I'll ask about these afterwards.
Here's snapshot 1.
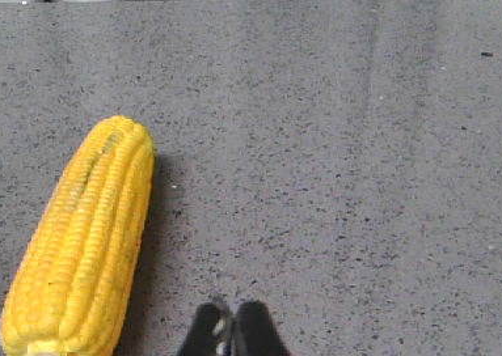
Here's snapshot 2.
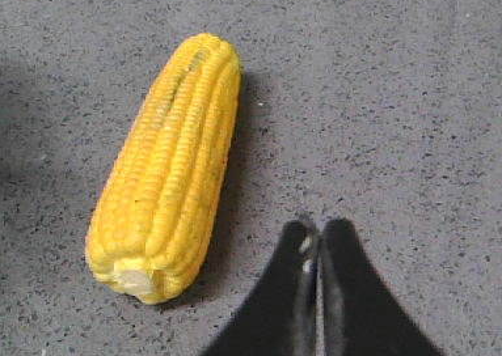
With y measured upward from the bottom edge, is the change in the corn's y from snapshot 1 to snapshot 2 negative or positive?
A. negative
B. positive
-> B
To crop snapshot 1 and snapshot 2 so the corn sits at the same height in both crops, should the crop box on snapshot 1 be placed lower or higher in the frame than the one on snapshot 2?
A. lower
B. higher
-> A
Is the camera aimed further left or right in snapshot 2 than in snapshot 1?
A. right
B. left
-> B
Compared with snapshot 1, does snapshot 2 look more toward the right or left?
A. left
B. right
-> A
